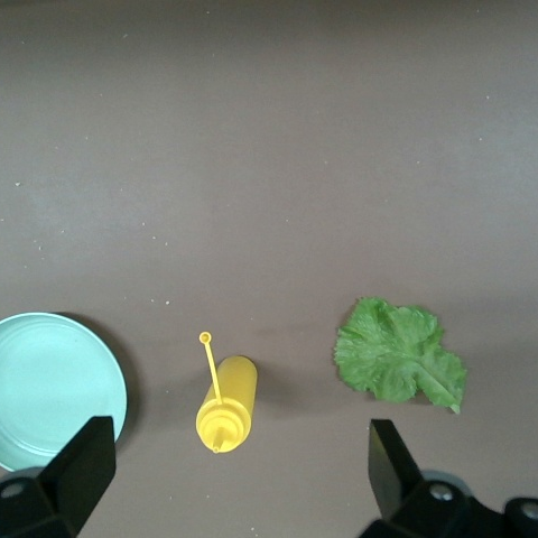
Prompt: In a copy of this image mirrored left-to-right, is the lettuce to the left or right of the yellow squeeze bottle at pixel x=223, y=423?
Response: left

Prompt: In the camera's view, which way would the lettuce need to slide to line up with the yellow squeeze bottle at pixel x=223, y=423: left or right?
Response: left

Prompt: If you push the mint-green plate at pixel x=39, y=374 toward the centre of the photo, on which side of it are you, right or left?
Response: left

